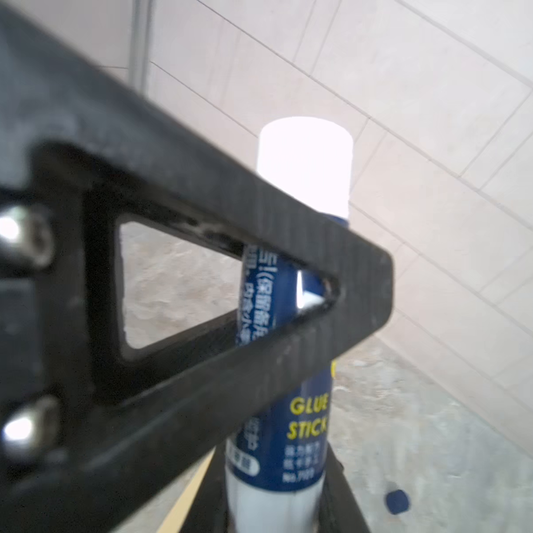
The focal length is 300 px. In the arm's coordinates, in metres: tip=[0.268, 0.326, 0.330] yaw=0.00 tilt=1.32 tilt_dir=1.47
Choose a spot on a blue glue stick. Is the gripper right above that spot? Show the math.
Blue glue stick: at (303, 415)
Going straight down, the gripper lands at: (272, 458)
Gap right in the image ≈ -0.007 m, ignoring height (the point only appears right of the landing spot because of the viewpoint)
Gap up in the image ≈ -0.005 m, ignoring height (the point only appears above the landing spot because of the viewpoint)
Image right, in the arm's axes = (cos(yaw), sin(yaw)) = (cos(0.00), sin(0.00)) = (1.000, 0.000)
Image up, in the arm's axes = (-sin(yaw), cos(yaw)) = (0.000, 1.000)
Move = gap right × image right + gap up × image up = -0.007 × (1.000, 0.000) + (-0.005) × (0.000, 1.000) = (-0.007, -0.005) m
Goal = tip + move = (0.268, 0.326) + (-0.007, -0.005) = (0.261, 0.321) m
Distance to move = √((-0.007)² + (-0.005)²) = 0.009 m
Lined up (within 0.02 m)? 0.009 < 0.02, so yes
